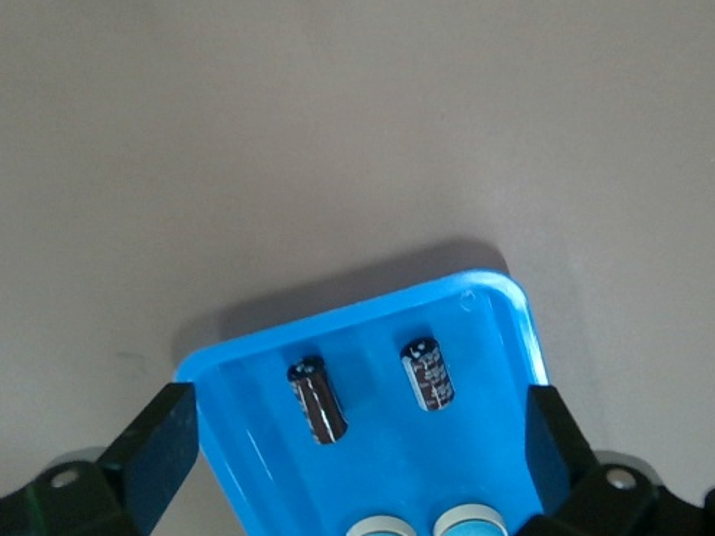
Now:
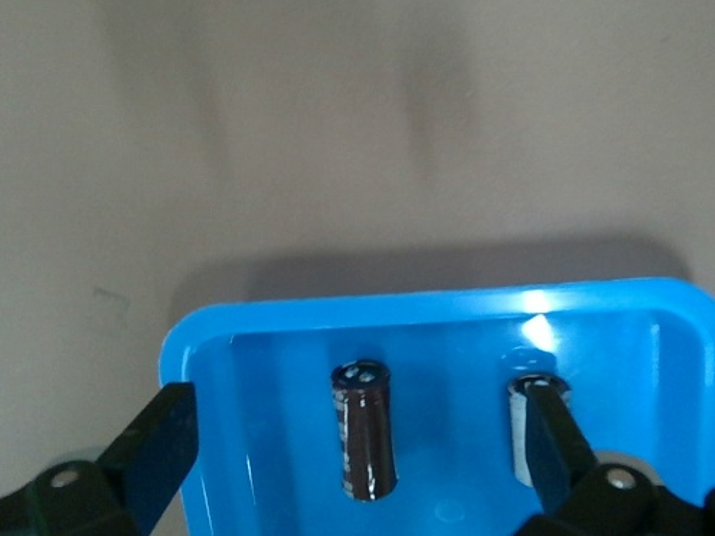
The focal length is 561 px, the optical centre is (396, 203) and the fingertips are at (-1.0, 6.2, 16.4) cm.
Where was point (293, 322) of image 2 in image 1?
[252, 350]
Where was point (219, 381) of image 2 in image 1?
[219, 397]
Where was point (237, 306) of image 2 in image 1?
[216, 345]
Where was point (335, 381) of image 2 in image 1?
[289, 376]
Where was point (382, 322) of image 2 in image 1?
[313, 333]
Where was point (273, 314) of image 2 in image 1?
[241, 345]
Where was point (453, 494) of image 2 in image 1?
[389, 426]
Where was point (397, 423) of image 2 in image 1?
[338, 391]
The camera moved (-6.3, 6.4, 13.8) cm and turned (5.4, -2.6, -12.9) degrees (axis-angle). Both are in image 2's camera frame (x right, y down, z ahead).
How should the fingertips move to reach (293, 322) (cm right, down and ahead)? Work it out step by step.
In image 1: (252, 350)
Lens distortion: small
Corrected for the turn = (252, 350) rotated by (-5.4, 2.6, 12.9) degrees = (240, 371)
Disparity in x = 240 - 293 = -53 px
Pixels from centre = 240 - 396 = -156 px
Depth = (focal length × move right - pixels from centre × move ahead) / disparity = (561 × (-6.3) - (-156) × 13.8) / (-53) = (-3534.3 - (-2152.8)) / (-53) = -1381.5 / (-53) = 26.1 cm
Right of the camera = (x - centre x) × depth / focal length = (293 - 396) × 26.1 / 561 = -4.8 cm
Down from the camera = (y - centre y) × depth / focal length = (322 - 203) × 26.1 / 561 = 5.5 cm
Offset = (right, down, depth) - fingertips = (-4.8, 5.5, 26.1) - (-1.0, 6.2, 16.4) = (-3.8, -0.7, 9.7) cm
Between the fingers? no
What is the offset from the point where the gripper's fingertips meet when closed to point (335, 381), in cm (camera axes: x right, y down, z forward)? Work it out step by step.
In image 1: (289, 376)
Lens distortion: small
Corrected for the turn = (289, 376) rotated by (-5.4, 2.6, 12.9) degrees = (269, 407)
Disparity in x = 269 - 335 = -66 px
Pixels from centre = 269 - 396 = -127 px
Depth = (focal length × move right - pixels from centre × move ahead) / disparity = (561 × (-6.3) - (-127) × 13.8) / (-66) = (-3534.3 - (-1752.6)) / (-66) = -1781.7 / (-66) = 27.0 cm
Right of the camera = (x - centre x) × depth / focal length = (335 - 396) × 27.0 / 561 = -2.9 cm
Down from the camera = (y - centre y) × depth / focal length = (381 - 203) × 27.0 / 561 = 8.6 cm
Offset = (right, down, depth) - fingertips = (-2.9, 8.6, 27.0) - (-1.0, 6.2, 16.4) = (-1.9, 2.4, 10.6) cm
Between the fingers? no
